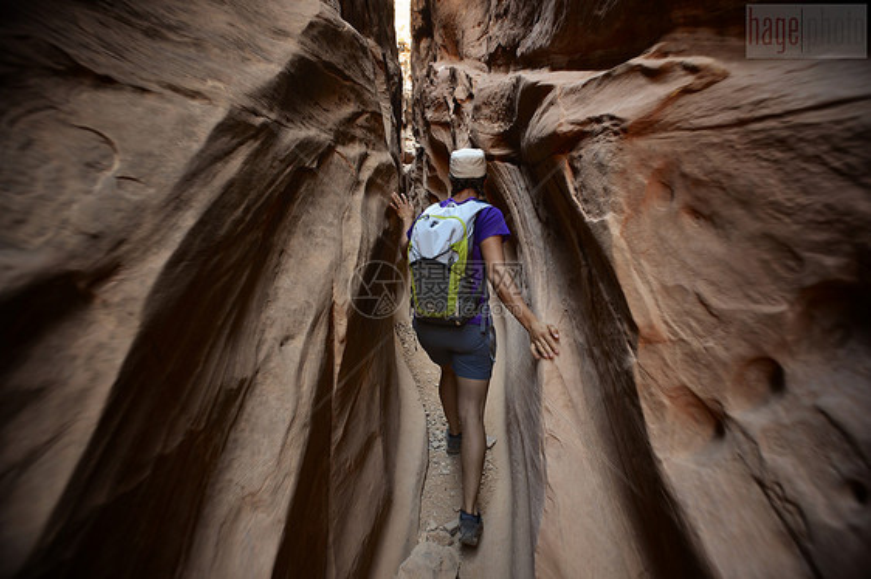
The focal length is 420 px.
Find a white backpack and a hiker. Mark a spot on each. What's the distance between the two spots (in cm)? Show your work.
White backpack: pixel (445, 263), depth ≈ 167.4 cm
Hiker: pixel (465, 310), depth ≈ 173.3 cm
Offset in the image plane ≈ 20.8 cm
Depth offset = 173.3 - 167.4 = 5.9 cm
Total distance = √(offset in the image plane² + depth offset²) = √(20.8² + 5.9²) = 21.6 cm
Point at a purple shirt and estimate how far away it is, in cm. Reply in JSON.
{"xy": [481, 232], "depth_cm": 171.1}
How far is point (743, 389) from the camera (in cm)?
117.1
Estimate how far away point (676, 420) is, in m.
1.284
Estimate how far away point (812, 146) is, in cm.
104.7
